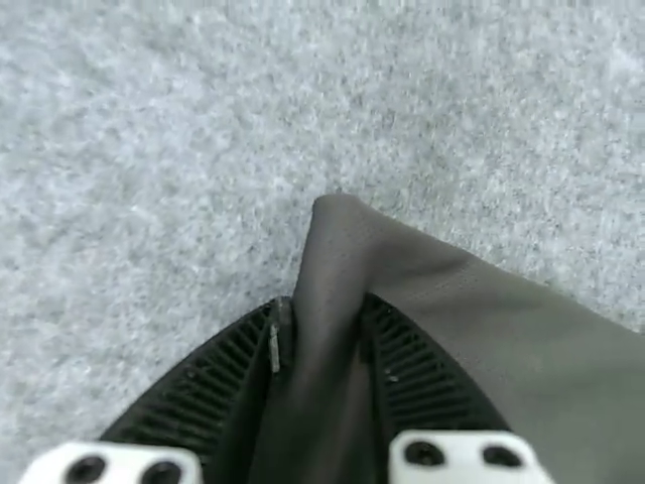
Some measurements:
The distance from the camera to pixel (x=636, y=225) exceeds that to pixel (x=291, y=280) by 4 centimetres.
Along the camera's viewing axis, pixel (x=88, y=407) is 11 centimetres out.
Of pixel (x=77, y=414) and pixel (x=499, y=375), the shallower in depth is pixel (x=77, y=414).
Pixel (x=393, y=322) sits 11 centimetres from the camera.
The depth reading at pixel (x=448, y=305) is 13 centimetres.
